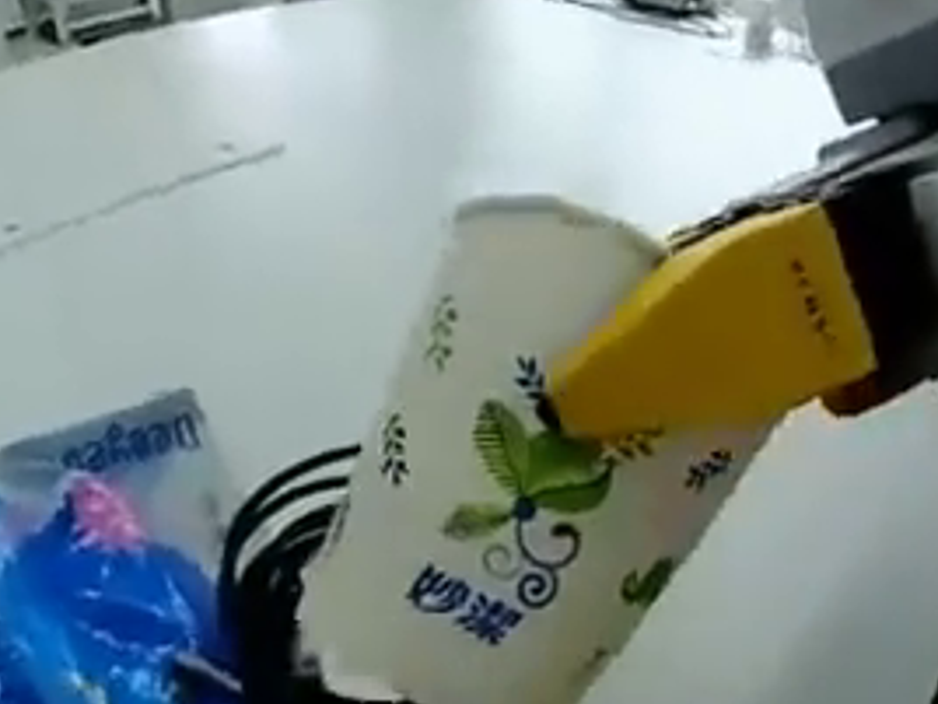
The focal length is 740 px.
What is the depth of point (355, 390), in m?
0.35
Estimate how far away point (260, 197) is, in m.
0.50
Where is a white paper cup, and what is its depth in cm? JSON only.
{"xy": [505, 548], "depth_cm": 10.9}
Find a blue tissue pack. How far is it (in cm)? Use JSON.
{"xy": [36, 607], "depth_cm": 21.0}
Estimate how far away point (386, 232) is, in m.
0.46
